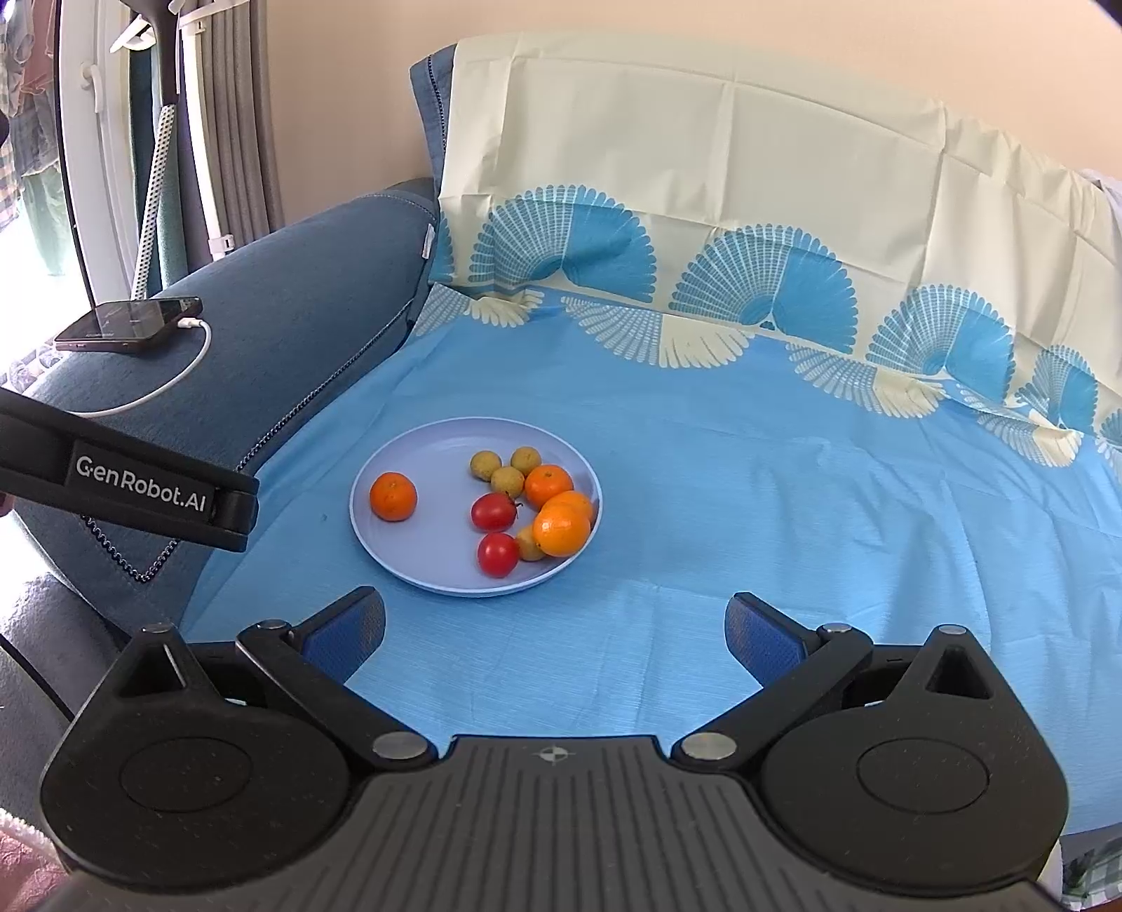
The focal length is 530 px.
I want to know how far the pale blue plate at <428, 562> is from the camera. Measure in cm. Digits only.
36.8
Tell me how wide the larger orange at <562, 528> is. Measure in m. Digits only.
0.037
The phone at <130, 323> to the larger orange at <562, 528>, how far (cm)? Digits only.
38.2
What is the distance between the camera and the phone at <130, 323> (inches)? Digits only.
12.1
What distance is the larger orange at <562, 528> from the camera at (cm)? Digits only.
34.9
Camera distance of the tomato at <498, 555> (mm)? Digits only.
354
